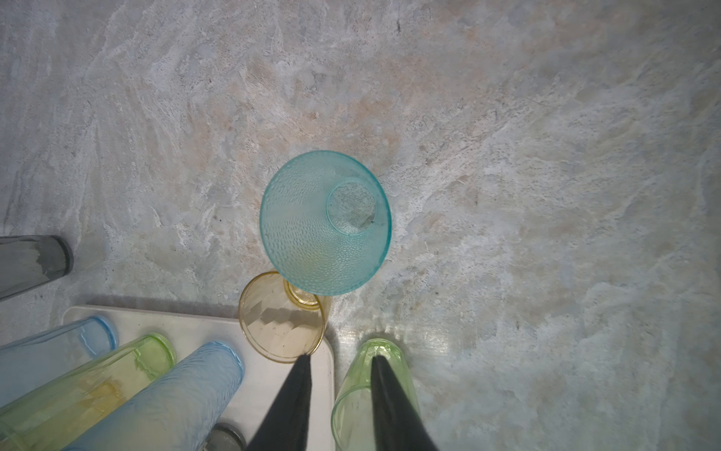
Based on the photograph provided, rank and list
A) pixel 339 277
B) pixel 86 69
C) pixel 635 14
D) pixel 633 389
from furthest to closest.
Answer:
pixel 86 69
pixel 633 389
pixel 635 14
pixel 339 277

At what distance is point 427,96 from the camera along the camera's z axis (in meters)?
0.233

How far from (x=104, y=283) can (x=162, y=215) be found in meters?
0.135

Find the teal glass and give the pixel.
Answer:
(312, 241)

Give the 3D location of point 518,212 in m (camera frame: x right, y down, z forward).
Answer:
(0.160, -0.012, 0.231)

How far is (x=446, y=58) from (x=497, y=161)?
0.097 meters

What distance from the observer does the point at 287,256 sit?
0.156 m

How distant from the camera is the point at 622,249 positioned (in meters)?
0.219

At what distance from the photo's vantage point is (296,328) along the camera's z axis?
0.695 ft

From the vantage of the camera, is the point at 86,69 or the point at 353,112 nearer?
the point at 353,112

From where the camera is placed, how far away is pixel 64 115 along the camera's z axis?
31.4 cm

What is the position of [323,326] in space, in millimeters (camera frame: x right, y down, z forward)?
(-17, 75, 204)

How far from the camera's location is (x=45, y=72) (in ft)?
1.019

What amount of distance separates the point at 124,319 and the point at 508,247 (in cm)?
46.8

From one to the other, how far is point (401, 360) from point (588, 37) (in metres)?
0.310

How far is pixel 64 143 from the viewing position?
320mm

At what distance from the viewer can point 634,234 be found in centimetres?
21.6

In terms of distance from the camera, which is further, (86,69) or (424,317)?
(86,69)
